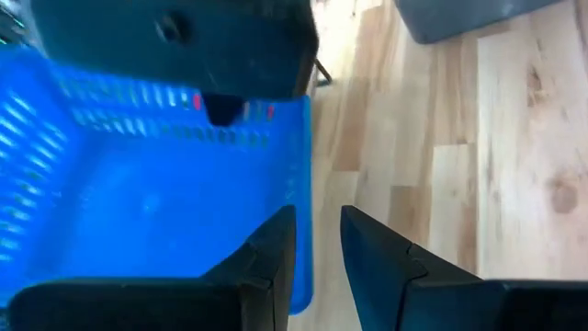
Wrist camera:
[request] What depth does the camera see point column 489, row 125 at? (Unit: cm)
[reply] 32 centimeters
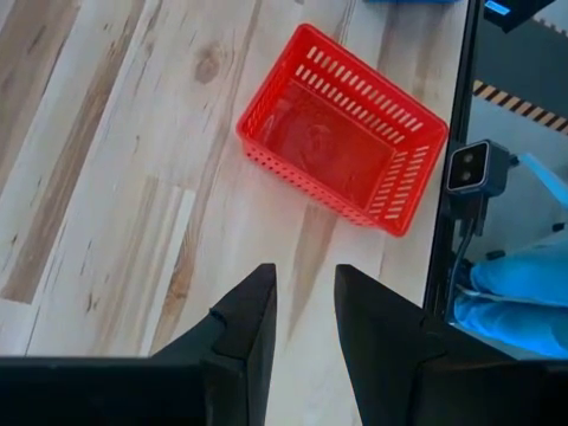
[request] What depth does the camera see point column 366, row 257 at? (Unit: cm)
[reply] 35 centimeters
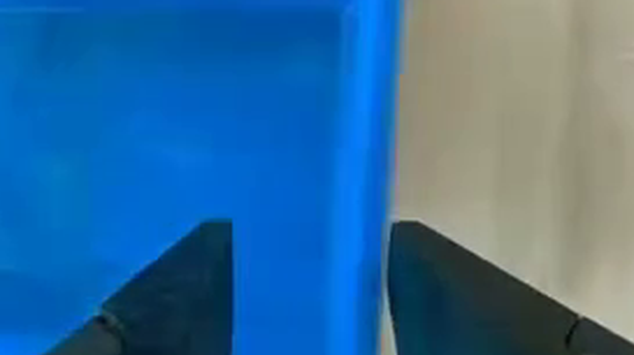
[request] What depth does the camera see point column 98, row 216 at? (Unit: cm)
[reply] 22 centimeters
